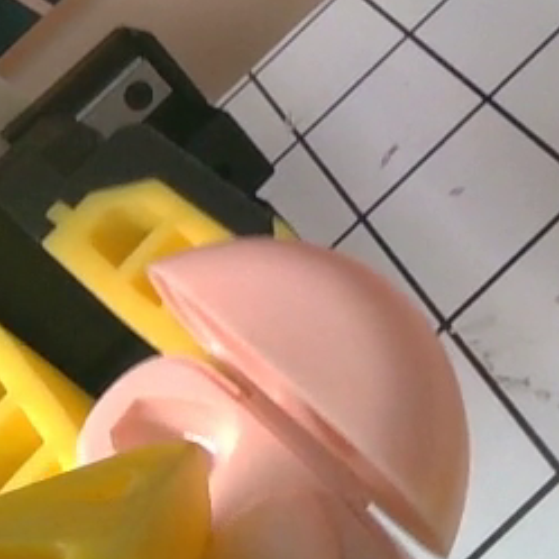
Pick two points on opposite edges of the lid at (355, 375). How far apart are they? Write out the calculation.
Real span: about 3.7 cm
Edges: (193, 250), (467, 461)
Span in pixels = sqrt((467 - 193)^2 + (461 - 250)^2) = 346 px
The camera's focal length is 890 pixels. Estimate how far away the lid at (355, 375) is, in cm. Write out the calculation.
Depth = focal length * real span / span in pixels = 890 * 3.7 / 346 = 9.5 cm
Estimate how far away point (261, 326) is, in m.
0.090
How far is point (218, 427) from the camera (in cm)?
10.2
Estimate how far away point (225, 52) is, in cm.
72.7
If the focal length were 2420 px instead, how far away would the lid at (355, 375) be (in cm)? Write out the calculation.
Depth = focal length * real span / span in pixels = 2420 * 3.7 / 346 = 25.9 cm
